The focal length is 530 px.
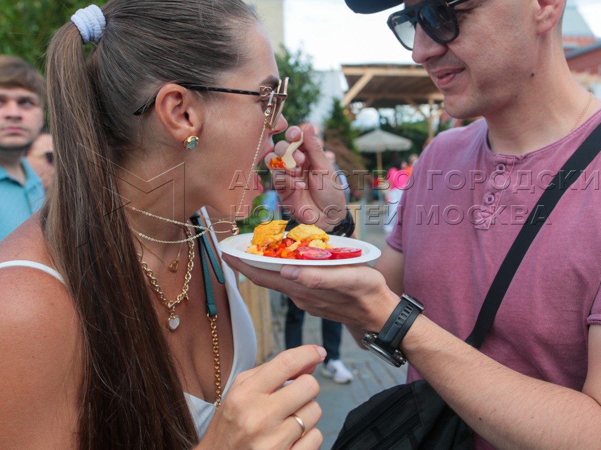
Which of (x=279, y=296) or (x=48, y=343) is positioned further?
(x=279, y=296)

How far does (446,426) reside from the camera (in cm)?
146

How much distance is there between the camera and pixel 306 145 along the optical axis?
2.04m

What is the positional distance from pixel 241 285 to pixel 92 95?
3946 mm

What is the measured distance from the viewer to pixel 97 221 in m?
1.41

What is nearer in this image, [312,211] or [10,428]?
[10,428]

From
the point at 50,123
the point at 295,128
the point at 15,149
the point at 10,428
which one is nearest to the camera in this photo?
the point at 10,428

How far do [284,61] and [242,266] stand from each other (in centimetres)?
1780

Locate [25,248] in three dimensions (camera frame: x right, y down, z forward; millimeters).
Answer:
(-655, 53, 1352)

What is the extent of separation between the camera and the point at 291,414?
1194 millimetres

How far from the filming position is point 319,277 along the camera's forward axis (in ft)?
4.14

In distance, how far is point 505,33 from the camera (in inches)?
60.3

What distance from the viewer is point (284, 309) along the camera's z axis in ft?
26.5

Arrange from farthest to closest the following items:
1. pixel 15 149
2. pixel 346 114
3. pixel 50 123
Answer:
pixel 346 114, pixel 15 149, pixel 50 123

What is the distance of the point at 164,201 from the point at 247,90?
426mm

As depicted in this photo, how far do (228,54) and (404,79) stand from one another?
1594cm

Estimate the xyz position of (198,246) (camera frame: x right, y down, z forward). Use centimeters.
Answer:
(-36, 7, 198)

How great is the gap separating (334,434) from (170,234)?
3.02 meters

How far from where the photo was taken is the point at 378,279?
132cm

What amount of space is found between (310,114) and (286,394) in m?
17.4

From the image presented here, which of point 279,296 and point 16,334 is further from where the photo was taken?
point 279,296

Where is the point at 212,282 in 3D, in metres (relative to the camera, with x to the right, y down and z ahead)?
(-0.31, 0.20, 1.96)

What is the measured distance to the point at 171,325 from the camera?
174cm
